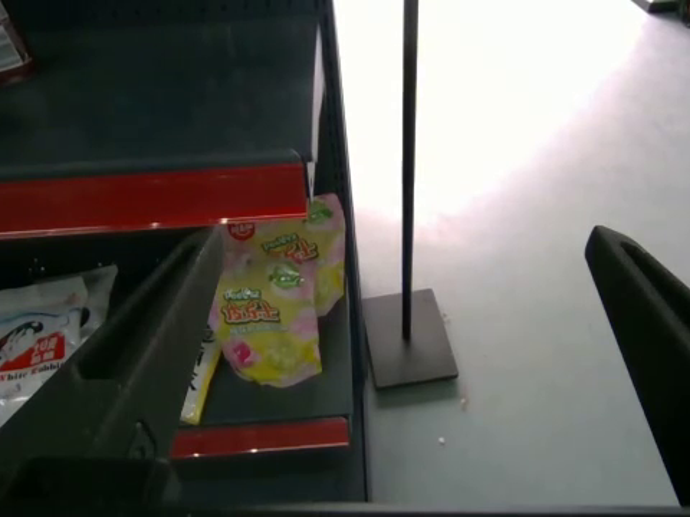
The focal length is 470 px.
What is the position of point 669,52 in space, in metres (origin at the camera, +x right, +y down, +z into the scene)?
(1.586, -1.011, 2.235)

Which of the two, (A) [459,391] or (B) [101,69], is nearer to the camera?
(B) [101,69]

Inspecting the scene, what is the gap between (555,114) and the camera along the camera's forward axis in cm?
198.6

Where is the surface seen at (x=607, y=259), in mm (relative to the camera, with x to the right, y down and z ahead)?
(64, 0, 113)

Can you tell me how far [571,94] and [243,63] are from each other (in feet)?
6.70

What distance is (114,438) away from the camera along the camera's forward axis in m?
0.07

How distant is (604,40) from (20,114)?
2.68m

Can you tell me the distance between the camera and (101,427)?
0.229 ft

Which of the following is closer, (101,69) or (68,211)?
(68,211)

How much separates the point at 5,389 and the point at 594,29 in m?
2.83

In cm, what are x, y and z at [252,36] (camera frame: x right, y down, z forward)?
(-9.8, -23.5, 50.4)

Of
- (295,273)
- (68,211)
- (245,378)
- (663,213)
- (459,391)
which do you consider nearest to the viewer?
(68,211)

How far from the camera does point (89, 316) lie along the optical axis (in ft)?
2.43

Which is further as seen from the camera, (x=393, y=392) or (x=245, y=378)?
(x=393, y=392)

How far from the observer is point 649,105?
1.99m

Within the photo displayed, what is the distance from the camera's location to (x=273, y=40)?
0.49 metres

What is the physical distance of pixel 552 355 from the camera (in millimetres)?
1297

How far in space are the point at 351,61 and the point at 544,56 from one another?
0.94 m

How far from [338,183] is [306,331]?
232mm

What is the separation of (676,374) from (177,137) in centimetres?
34.8

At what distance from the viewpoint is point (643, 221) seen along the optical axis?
1.59m

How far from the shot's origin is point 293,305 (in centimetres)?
57.9

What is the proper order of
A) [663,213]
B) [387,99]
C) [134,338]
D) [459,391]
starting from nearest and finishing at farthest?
[134,338] → [459,391] → [663,213] → [387,99]
